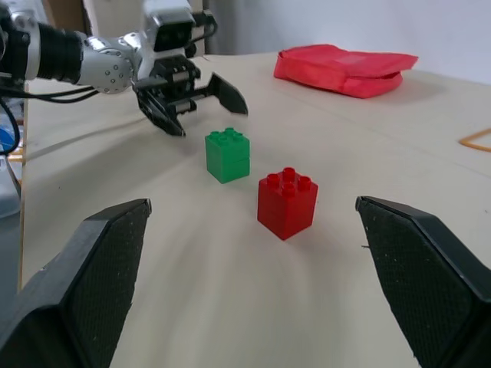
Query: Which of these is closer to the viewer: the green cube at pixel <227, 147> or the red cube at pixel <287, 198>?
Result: Closer: the red cube
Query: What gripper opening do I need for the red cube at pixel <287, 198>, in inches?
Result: Roughly 1.6 in.
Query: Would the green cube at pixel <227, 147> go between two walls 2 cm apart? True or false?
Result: False.
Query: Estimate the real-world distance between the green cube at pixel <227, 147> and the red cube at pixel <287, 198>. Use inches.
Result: It comes to 3.6 in.
